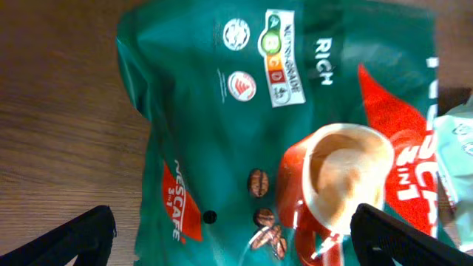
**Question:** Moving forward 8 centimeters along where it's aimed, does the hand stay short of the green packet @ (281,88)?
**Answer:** nope

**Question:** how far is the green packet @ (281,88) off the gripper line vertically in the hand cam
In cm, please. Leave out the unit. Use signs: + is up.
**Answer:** 4.1

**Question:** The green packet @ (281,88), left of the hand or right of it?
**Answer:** right

